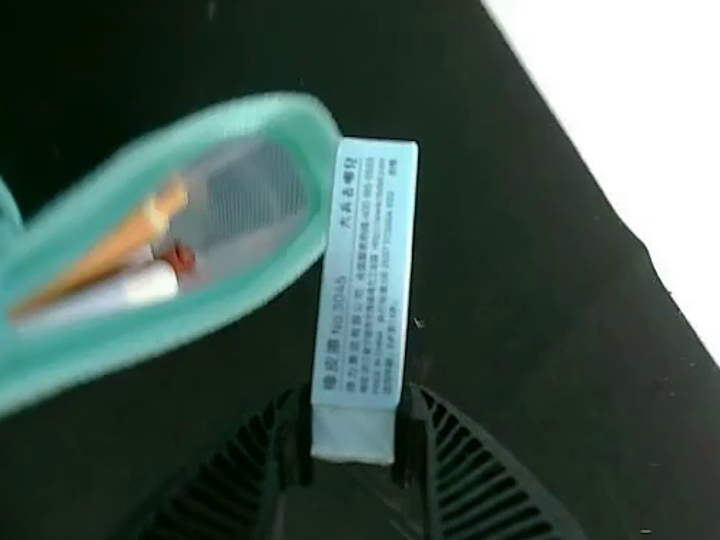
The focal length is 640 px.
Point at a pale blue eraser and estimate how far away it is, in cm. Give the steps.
Pixel: (365, 270)
Opposite edges: (350, 462), (377, 139)
Size in the image = sqrt((377 - 350)**2 + (462 - 139)**2) = 324 px
Physical size ~ 6.9 cm
Distance from the camera = focal length * physical size / size in the image = 640 * 6.9 / 324 = 13.6 cm
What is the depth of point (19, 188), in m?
0.32
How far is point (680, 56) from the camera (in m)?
0.43
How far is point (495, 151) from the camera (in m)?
0.47
